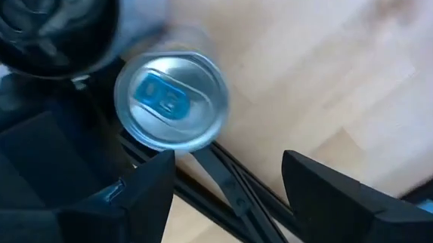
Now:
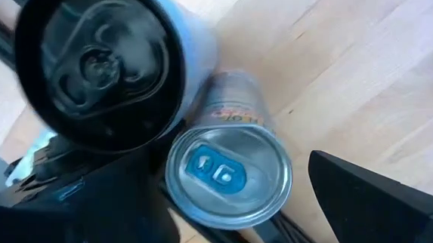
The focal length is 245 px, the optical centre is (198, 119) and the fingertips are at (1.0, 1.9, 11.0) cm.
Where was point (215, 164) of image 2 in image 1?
[162, 91]
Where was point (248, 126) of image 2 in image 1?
[190, 54]
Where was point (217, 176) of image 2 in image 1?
[163, 103]
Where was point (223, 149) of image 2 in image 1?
[168, 77]
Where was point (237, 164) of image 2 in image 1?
[181, 91]
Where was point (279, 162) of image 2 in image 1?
[218, 89]
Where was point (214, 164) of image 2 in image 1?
[160, 92]
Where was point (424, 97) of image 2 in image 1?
[350, 50]
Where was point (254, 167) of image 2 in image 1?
[196, 94]
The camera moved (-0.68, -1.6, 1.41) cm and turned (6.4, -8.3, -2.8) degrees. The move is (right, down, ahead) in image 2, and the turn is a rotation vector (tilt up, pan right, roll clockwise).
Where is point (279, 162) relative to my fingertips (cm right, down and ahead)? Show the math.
Same point in image 1: (218, 89)
Lens distortion: small
Without the rotation = (218, 89) rotated by (-6.4, 8.3, 2.8) degrees = (255, 118)
Disparity in y = 118 - 162 = -44 px
Pixels from centre = 118 - 119 = -1 px
Depth = (focal length × move down - pixels from centre × move ahead) / disparity = (245 × (-1.6) - (-1) × 1.41) / (-44) = (-392 - (-1.41)) / (-44) = -390.59 / (-44) = 8.9 cm
Right of the camera = (x - centre x) × depth / focal length = (279 - 198) × 8.9 / 245 = 2.9 cm
Down from the camera = (y - centre y) × depth / focal length = (162 - 119) × 8.9 / 245 = 1.6 cm
Offset = (right, down, depth) - fingertips = (2.9, 1.6, 8.9) - (1.0, 1.9, 11.0) = (1.9, -0.3, -2.1) cm
Between the fingers? yes
